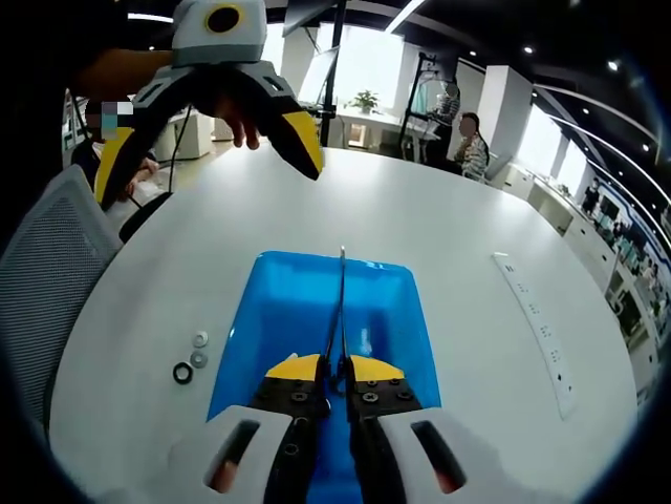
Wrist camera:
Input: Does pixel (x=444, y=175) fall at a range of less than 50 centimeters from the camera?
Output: nope
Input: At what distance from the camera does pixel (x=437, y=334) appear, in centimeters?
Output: about 18.8 centimeters
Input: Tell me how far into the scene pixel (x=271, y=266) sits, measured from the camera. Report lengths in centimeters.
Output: about 16.5 centimeters
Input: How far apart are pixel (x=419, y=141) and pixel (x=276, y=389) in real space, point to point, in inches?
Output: about 90.9 inches
